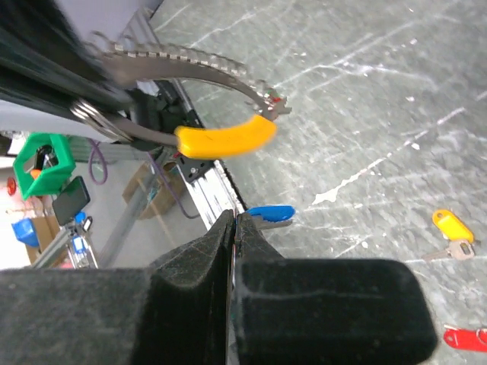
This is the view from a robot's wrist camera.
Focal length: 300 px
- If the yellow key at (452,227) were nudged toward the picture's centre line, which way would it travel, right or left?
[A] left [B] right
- A
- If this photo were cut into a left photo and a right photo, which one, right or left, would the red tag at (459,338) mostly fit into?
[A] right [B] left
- A
